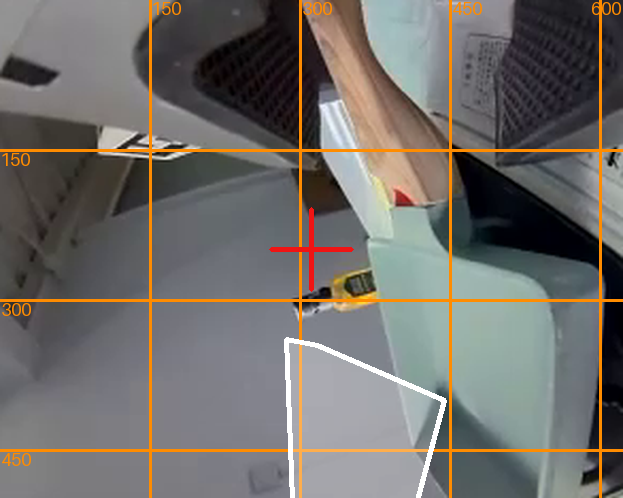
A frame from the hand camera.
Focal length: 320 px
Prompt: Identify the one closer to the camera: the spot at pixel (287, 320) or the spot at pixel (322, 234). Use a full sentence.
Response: Weighing the spot at pixel (287, 320) against the spot at pixel (322, 234) for camera distance, the nearer is the spot at pixel (287, 320).

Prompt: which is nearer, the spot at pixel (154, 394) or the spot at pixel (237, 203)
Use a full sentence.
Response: Of the two, the spot at pixel (154, 394) and the spot at pixel (237, 203), the one nearest the camera is the spot at pixel (154, 394).

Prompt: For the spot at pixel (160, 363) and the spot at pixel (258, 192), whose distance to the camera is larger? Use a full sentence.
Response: Measured from the camera, the farther of the spot at pixel (160, 363) and the spot at pixel (258, 192) is the spot at pixel (258, 192).

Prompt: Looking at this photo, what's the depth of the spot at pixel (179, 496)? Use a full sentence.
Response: The depth of the spot at pixel (179, 496) is 0.90 m.

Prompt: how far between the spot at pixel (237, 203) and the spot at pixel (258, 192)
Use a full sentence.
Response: The spot at pixel (258, 192) lies at a distance from the spot at pixel (237, 203) of about 0.16 m.

